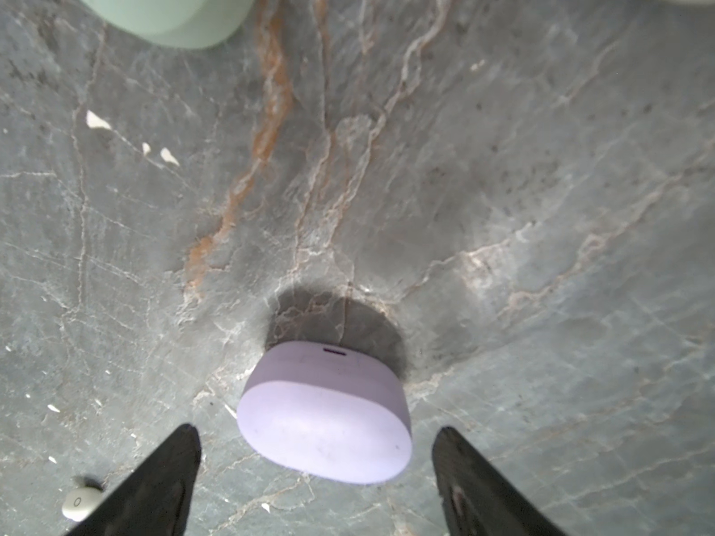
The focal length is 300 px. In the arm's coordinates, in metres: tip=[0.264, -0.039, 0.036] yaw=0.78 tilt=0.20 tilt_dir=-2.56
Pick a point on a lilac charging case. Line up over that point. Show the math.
Lilac charging case: at (323, 406)
Spot straight below the gripper: (316, 434)
Offset right in the picture: about 0.002 m
Offset up in the picture: about 0.009 m
Picture right, in the arm's axes = (cos(yaw), sin(yaw)) = (cos(0.78), sin(0.78)) = (0.711, 0.703)
Picture up, in the arm's axes = (-sin(yaw), cos(yaw)) = (-0.703, 0.711)
Move = offset right * picture right + offset up * picture up = 0.002 * (0.711, 0.703) + 0.009 * (-0.703, 0.711) = (-0.005, 0.008) m
Goal = tip + move = (0.264, -0.039) + (-0.005, 0.008) = (0.259, -0.031) m
Distance to move = sqrt((-0.005)^2 + 0.008^2) = 0.009 m
Already lined up (within 0.02 m)? 0.009 < 0.02, so yes
